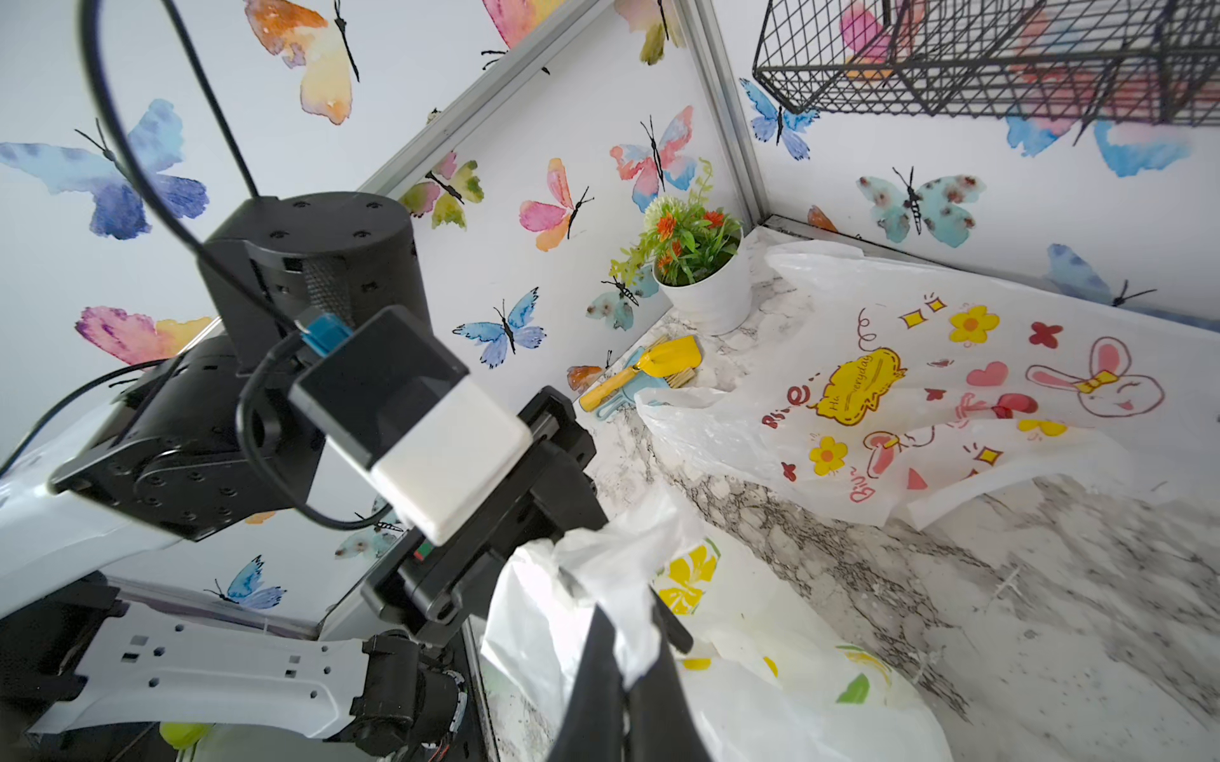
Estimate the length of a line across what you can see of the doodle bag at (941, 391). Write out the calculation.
Actual size ≈ 24.5 cm
Opposite edges: (911, 523), (968, 273)
Apparent size = sqrt((968 - 911)^2 + (523 - 273)^2) = 256 px
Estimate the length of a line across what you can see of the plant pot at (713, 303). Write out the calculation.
Actual size ≈ 10.4 cm
Opposite edges: (674, 306), (749, 288)
Apparent size = sqrt((749 - 674)^2 + (306 - 288)^2) = 77 px
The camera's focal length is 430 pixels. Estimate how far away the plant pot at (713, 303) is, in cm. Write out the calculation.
Distance from the camera = focal length * actual size / apparent size = 430 * 10.4 / 77 = 58.1 cm
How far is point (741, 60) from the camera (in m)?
0.579
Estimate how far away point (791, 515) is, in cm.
44.3
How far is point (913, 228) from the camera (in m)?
0.539
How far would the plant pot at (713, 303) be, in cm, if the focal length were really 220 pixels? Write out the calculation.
Distance from the camera = focal length * actual size / apparent size = 220 * 10.4 / 77 = 29.7 cm
